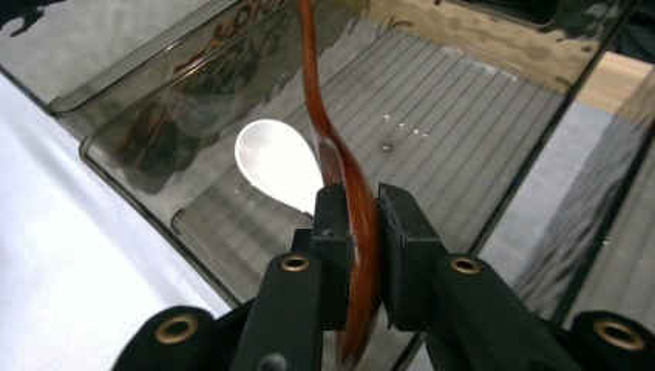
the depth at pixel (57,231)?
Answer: 0.212 meters.
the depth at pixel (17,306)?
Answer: 0.188 meters.
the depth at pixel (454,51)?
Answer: 0.269 meters.
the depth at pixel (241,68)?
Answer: 0.219 meters.
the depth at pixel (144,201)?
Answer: 0.218 meters.
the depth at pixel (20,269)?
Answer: 0.200 meters.
